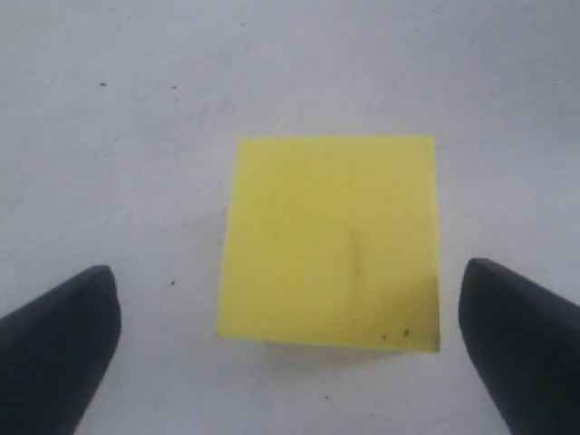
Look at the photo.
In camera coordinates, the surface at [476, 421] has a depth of 156 mm.
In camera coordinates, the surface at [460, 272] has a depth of 174 mm.
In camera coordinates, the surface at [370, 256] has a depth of 118 mm.
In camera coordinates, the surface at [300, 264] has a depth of 120 mm.
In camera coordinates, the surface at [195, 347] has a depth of 181 mm.
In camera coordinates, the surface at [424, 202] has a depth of 120 mm.
